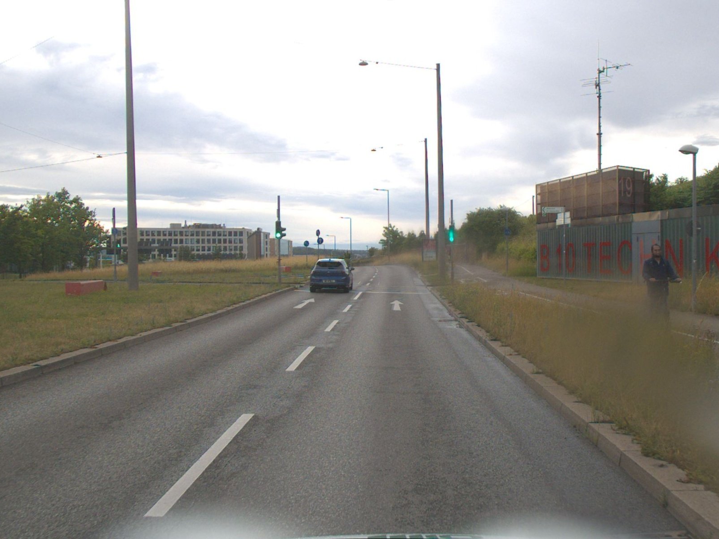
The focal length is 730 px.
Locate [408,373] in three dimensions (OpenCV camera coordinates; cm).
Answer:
(68, 137, 998)

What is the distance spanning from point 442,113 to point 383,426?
3616 centimetres

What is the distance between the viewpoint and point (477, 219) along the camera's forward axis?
69699mm

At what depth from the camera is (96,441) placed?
6.14m

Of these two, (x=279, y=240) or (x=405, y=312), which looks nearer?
(x=405, y=312)

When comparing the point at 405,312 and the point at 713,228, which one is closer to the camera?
the point at 405,312

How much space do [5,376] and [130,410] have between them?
8.19 feet

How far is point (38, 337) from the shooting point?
11.8 m

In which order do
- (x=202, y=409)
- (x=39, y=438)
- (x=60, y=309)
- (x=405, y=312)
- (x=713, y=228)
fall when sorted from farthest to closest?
(x=713, y=228), (x=405, y=312), (x=60, y=309), (x=202, y=409), (x=39, y=438)

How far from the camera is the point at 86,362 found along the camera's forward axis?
10776 mm

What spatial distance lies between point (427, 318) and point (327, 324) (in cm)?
321

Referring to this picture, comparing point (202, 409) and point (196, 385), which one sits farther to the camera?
point (196, 385)

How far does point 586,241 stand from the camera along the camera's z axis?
3678 centimetres

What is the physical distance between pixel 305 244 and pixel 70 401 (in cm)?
6955

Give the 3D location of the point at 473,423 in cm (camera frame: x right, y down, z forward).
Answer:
(110, 142, 698)

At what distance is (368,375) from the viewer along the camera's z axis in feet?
32.2

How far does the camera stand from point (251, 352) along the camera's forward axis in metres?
12.0

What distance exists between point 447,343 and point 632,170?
24.6m

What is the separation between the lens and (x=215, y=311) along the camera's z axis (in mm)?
19594

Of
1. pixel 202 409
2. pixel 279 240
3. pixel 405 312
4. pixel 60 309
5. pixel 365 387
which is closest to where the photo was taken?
pixel 202 409

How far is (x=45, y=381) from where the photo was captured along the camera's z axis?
919 centimetres

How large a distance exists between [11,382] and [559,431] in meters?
6.44

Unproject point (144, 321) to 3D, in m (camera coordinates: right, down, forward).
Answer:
(-4.44, 1.02, 15.25)
